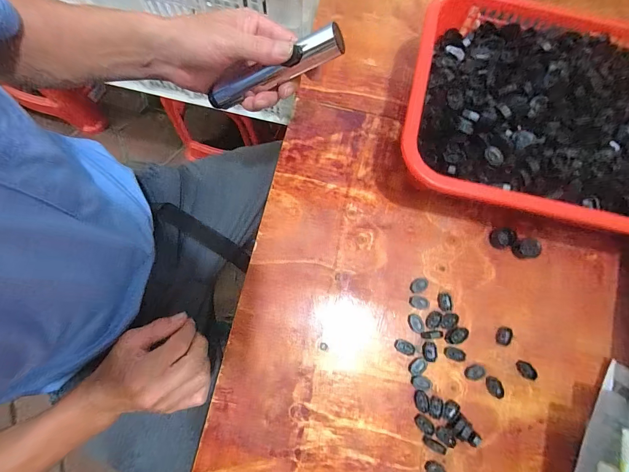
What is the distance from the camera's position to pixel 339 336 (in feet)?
1.14

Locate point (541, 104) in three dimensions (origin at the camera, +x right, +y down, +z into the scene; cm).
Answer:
(23.8, -13.7, 31.7)

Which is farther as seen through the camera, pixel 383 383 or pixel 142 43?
pixel 383 383

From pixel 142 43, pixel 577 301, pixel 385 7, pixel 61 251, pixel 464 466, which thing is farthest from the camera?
pixel 385 7

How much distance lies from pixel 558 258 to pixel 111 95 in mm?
1346

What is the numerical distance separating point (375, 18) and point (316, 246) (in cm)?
34.8

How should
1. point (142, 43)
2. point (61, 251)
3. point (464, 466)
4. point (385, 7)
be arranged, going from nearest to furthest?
point (61, 251), point (142, 43), point (464, 466), point (385, 7)

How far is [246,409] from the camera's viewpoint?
0.33 m

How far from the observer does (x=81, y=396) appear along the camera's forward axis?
12.25 inches

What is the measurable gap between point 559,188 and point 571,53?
14.5 centimetres

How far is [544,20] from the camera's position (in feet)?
1.13

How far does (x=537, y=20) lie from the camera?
34.7 cm

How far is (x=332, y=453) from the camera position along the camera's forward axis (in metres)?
0.32

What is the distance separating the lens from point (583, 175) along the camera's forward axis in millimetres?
308

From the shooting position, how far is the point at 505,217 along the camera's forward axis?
0.38 meters

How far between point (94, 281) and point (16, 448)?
0.17m

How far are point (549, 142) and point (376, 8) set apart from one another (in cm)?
31.1

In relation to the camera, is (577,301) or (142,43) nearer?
(142,43)

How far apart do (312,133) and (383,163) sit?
3.98 inches

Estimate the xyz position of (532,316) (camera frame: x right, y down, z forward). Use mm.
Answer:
(257, 95, 358)

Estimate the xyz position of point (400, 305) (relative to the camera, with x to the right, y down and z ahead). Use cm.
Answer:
(10.1, 8.2, 35.6)

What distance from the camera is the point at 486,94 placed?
1.063 feet
